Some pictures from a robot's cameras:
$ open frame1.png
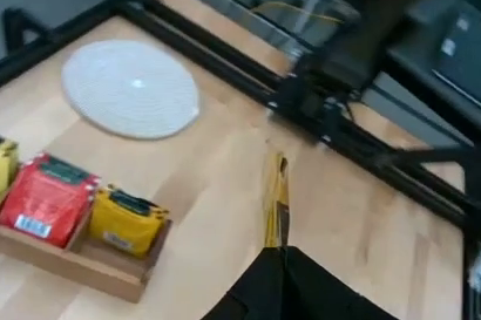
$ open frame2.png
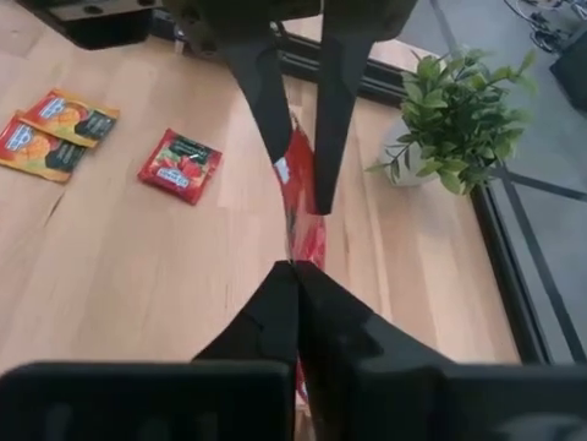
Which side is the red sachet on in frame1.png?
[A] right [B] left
B
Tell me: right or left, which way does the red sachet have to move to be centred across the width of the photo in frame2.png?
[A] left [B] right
B
